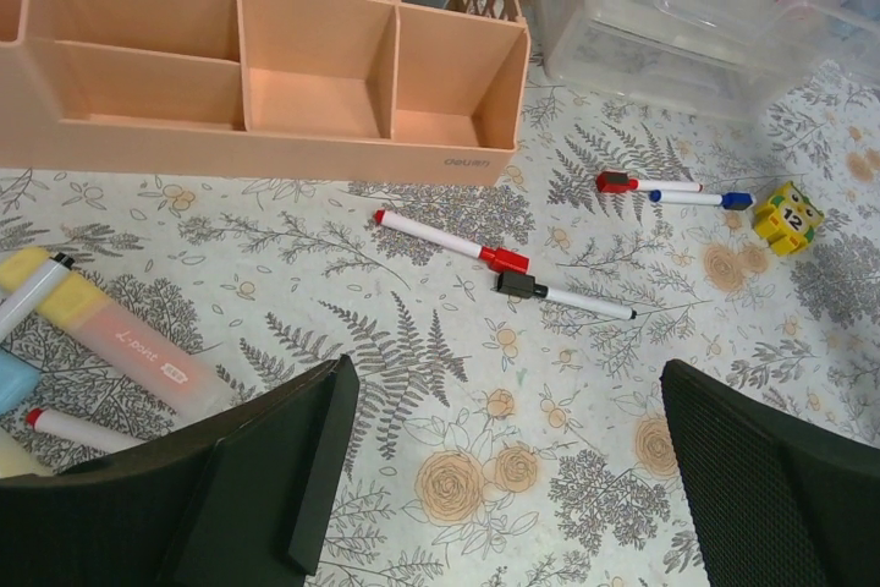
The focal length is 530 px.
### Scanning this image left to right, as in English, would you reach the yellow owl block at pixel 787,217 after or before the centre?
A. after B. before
A. after

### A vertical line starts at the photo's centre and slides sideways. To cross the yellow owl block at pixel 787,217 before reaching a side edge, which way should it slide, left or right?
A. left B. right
B. right

